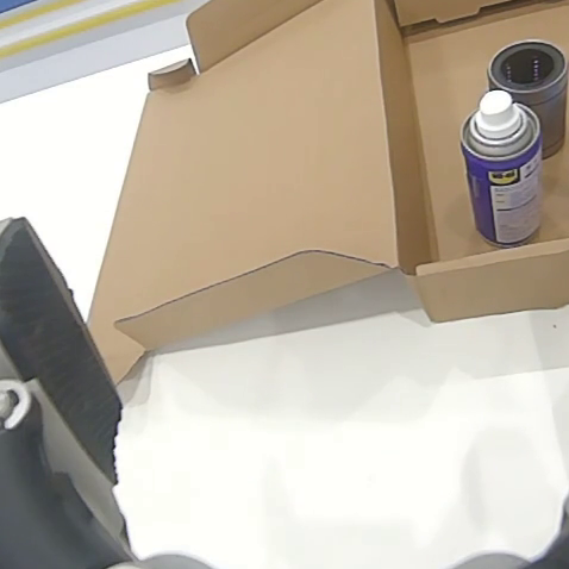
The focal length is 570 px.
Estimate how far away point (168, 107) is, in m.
0.573
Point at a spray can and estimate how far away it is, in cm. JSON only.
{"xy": [504, 148], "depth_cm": 30.9}
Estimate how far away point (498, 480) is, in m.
0.307
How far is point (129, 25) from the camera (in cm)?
248.3
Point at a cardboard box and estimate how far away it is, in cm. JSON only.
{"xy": [298, 161], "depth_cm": 41.9}
